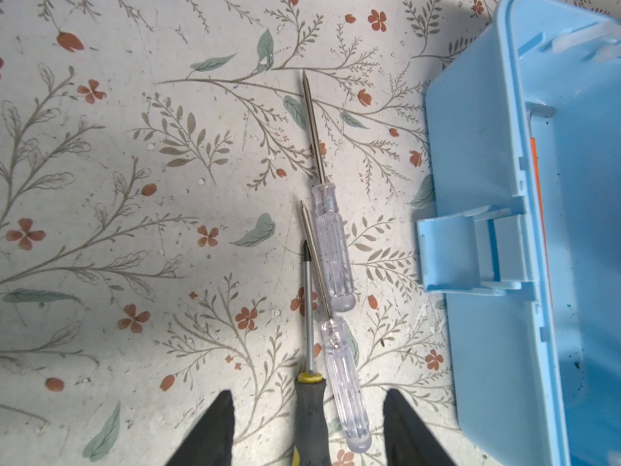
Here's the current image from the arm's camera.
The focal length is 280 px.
Measured from the fingertips, the black-and-yellow screwdriver seen at x=311, y=437 is 76 millimeters away.
